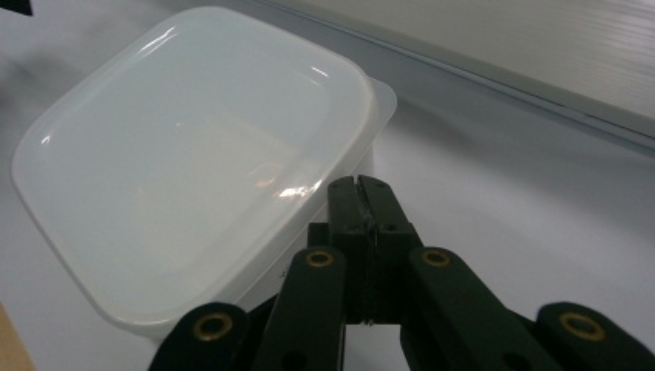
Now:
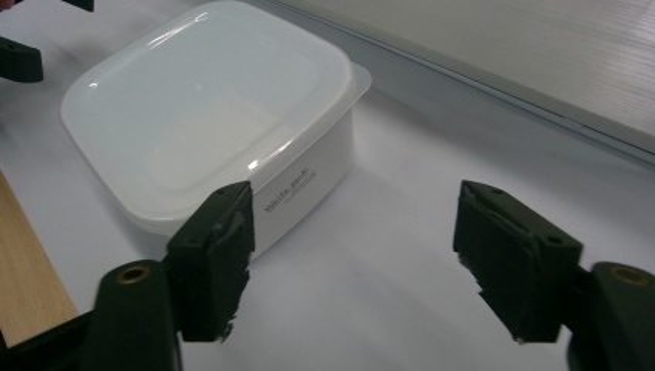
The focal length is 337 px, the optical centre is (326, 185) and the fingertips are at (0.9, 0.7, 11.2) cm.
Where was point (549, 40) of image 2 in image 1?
[544, 17]
